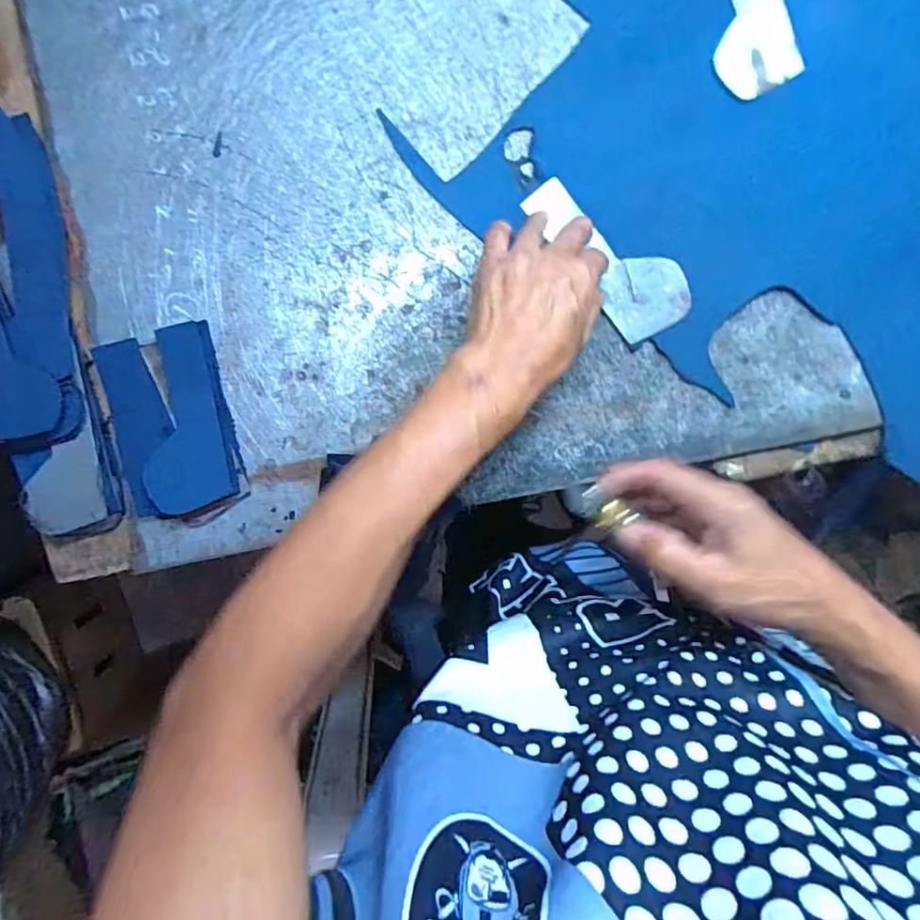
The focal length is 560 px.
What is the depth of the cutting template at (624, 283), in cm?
42.4
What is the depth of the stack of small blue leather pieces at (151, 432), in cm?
43.8
